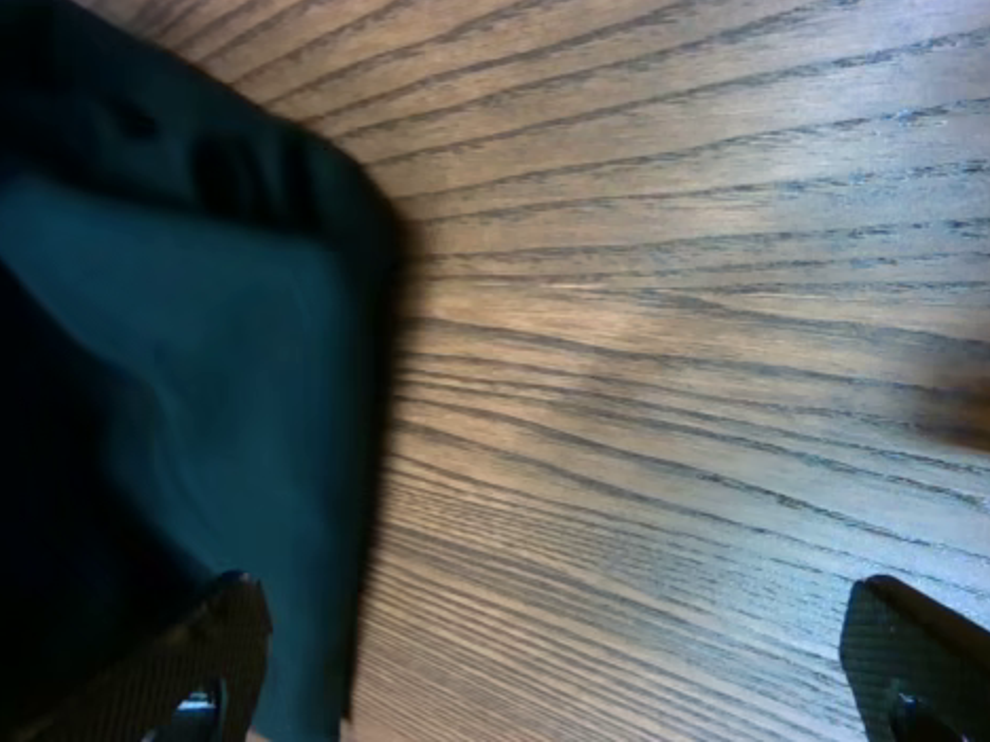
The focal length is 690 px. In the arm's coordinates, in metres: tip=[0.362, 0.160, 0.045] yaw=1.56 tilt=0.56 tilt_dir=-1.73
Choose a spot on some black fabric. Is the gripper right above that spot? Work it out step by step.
Black fabric: pixel (140, 237)
Where the gripper would land: (697, 454)
Error right in the picture ≈ -0.148 m
Error up in the picture ≈ 0.032 m
Picture right, in the arm's axes = (cos(yaw), sin(yaw)) = (cos(1.56), sin(1.56)) = (0.011, 1.000)
Picture up, in the arm's axes = (-sin(yaw), cos(yaw)) = (-1.000, 0.011)
Move = error right * picture right + error up * picture up = -0.148 * (0.011, 1.000) + 0.032 * (-1.000, 0.011) = (-0.034, -0.148) m
Target = tip + move = (0.362, 0.160) + (-0.034, -0.148) = (0.328, 0.012) m
Length of the move = sqrt((-0.034)^2 + (-0.148)^2) = 0.152 m
Lined up (within 0.02 m)? 0.152 >= 0.02, so no
